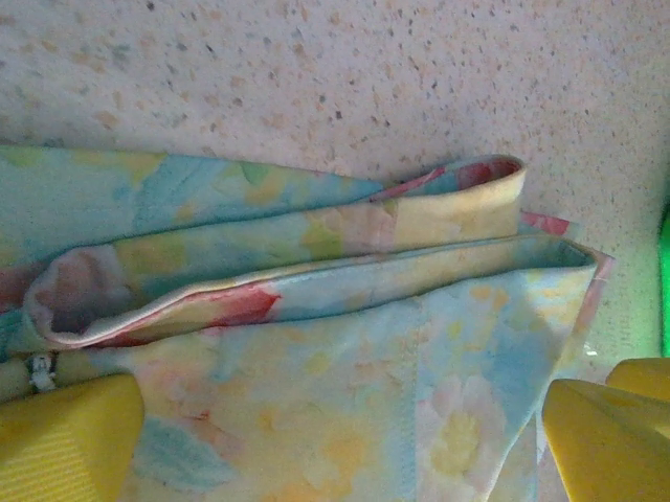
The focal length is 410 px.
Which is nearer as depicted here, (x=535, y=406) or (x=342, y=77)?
(x=342, y=77)

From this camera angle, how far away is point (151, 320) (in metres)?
0.09

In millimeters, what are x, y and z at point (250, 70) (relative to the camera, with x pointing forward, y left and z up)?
(107, 22, 48)

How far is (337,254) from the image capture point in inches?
4.63

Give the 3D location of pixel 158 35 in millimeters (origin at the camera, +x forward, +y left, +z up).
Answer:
(93, 41, 50)

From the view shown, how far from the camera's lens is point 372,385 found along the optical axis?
4.81 inches

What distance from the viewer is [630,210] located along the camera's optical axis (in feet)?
0.92

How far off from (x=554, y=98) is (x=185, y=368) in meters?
0.20

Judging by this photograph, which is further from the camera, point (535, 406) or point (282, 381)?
point (535, 406)

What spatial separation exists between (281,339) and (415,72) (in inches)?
3.98

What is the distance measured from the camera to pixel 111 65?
0.09m

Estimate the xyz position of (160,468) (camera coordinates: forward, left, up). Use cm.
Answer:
(9.5, 4.1, -5.1)

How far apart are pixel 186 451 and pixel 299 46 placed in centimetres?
11.0

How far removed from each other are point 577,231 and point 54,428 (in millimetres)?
254

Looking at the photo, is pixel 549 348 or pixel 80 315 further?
pixel 549 348

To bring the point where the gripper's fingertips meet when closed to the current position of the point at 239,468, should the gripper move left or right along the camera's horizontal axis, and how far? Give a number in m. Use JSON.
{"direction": "left", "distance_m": 0.026}

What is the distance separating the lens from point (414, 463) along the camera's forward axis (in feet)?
0.44

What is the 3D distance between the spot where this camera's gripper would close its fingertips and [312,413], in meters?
0.02

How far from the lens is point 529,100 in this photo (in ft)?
0.61

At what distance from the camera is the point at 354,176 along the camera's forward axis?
134mm

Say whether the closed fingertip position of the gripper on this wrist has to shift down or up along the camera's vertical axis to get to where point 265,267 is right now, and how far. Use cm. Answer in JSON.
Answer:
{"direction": "up", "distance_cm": 3.0}

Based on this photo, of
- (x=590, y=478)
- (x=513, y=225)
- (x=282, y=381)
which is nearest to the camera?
(x=590, y=478)

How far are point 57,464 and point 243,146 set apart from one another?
3.14 inches

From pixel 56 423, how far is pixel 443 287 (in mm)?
108

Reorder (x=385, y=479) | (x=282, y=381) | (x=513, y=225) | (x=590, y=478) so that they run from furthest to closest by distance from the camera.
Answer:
(x=513, y=225), (x=385, y=479), (x=282, y=381), (x=590, y=478)

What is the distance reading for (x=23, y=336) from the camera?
0.263ft

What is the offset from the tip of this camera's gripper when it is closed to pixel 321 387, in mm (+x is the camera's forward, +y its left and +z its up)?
(20, 5, -4)
